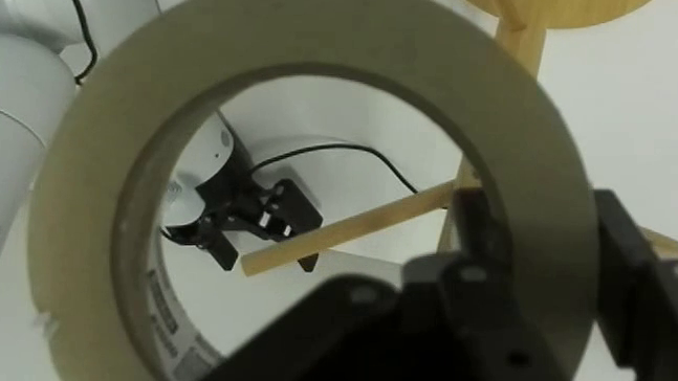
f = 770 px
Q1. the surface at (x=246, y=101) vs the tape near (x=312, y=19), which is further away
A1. the surface at (x=246, y=101)

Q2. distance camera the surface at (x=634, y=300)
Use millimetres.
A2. 133mm

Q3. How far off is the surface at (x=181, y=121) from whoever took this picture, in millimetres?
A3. 154mm

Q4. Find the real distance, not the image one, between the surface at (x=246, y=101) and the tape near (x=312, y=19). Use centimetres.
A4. 52.7cm

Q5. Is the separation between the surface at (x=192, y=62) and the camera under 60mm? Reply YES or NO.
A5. NO

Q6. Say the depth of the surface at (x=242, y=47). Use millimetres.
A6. 146mm

